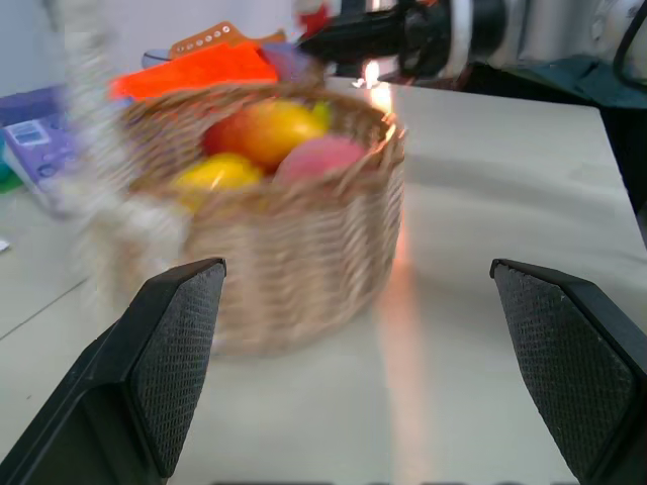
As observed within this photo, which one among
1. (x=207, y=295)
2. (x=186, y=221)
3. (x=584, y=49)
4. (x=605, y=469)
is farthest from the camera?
(x=584, y=49)

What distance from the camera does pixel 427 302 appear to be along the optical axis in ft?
0.867

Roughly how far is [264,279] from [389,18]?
0.201 meters

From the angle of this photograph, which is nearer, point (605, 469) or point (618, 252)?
point (605, 469)

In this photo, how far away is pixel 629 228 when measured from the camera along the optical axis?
13.84 inches

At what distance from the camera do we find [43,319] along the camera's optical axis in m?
0.258

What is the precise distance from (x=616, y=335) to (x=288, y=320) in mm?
167

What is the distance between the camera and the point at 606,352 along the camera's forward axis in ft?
0.207

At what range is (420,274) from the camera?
28.9cm

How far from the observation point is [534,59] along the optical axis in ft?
0.874

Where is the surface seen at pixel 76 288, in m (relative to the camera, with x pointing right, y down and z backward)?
(-0.177, 0.032, -0.286)

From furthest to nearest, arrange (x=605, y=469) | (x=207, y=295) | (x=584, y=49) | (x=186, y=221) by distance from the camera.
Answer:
1. (x=584, y=49)
2. (x=186, y=221)
3. (x=207, y=295)
4. (x=605, y=469)

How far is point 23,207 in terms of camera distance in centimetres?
38.7

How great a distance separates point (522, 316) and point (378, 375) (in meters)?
0.140

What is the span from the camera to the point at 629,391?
60 mm

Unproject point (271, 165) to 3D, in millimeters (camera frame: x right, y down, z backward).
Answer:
(-35, -53, -269)

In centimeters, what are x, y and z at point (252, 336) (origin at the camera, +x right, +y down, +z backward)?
(-3.8, 5.0, -21.5)

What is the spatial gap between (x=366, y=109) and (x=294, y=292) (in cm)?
13.5

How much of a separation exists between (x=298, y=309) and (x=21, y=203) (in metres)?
0.348

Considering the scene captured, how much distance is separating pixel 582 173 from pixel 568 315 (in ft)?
1.492

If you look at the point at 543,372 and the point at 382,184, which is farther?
the point at 382,184

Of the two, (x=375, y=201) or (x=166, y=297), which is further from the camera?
(x=375, y=201)

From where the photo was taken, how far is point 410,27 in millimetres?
266
